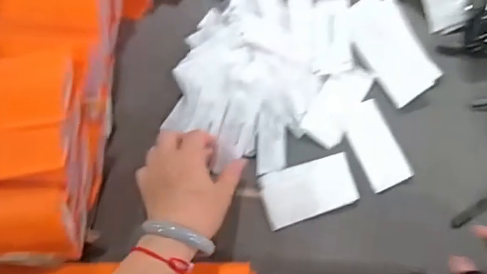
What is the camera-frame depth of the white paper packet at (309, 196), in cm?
50.6
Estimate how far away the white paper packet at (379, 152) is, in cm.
51.3
